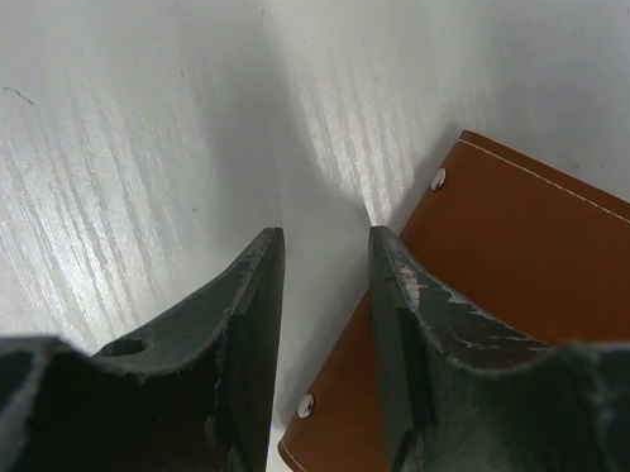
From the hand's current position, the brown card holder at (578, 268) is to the right.
